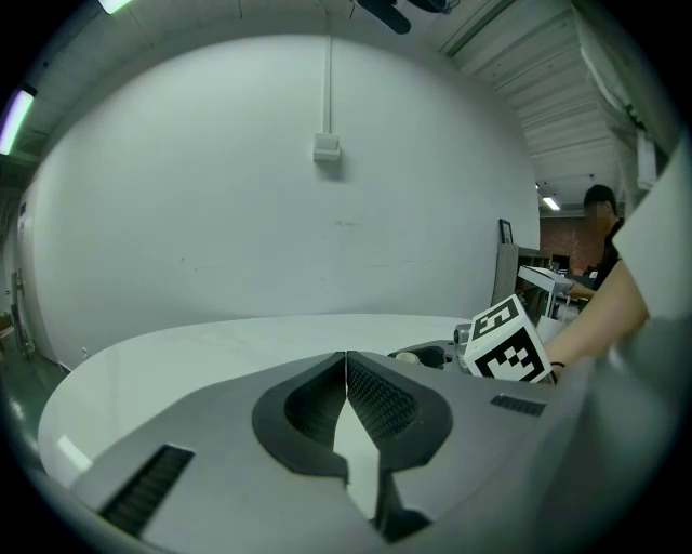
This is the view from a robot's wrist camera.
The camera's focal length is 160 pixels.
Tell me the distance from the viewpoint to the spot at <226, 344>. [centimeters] 36.3 cm from the camera.
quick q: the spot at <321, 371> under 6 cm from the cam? no
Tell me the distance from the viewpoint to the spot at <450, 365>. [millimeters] 154 mm from the camera.
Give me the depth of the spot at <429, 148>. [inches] Its depth is about 22.5 in.
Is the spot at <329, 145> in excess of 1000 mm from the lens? no
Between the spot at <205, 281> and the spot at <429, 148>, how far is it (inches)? roughly 41.0 in
